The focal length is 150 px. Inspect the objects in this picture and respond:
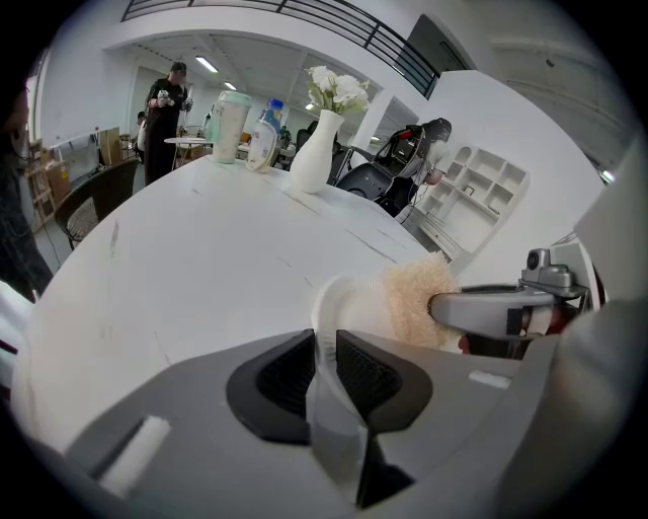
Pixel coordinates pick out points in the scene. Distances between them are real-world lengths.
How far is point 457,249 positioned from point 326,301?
5.701 feet

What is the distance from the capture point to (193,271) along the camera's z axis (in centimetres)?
11.0

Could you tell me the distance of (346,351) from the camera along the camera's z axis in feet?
0.300

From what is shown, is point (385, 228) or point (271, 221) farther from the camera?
point (385, 228)

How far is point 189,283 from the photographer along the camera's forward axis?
0.101 meters

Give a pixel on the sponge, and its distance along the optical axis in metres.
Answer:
(414, 296), 0.124 metres

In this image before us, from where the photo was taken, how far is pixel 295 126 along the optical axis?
4375 mm

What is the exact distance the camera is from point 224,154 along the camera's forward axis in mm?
326

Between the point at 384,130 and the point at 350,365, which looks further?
the point at 384,130

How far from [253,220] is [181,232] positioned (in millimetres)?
93

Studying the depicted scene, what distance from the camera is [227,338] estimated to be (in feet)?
0.286

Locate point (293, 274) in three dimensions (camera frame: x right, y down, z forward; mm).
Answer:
(-32, 18, 156)

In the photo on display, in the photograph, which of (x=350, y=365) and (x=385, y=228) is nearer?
(x=350, y=365)

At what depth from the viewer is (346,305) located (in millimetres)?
148

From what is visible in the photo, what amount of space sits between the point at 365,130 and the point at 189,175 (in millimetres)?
3084

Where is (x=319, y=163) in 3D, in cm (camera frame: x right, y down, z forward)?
(-1.1, -22.5, 33.6)

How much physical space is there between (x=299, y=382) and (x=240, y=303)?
7.2 cm

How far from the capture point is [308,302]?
0.137 metres
